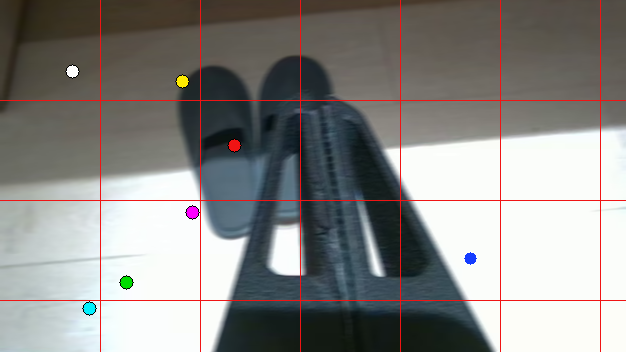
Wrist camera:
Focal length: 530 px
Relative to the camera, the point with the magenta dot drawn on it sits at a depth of 741 mm.
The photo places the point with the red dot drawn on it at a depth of 759 mm.
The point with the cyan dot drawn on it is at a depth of 687 mm.
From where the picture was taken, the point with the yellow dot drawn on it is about 825 mm away.
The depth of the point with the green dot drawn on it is 701 mm.
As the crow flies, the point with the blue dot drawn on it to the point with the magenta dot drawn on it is 377 mm.
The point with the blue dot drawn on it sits 719 mm from the camera.
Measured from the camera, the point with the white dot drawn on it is 834 mm away.
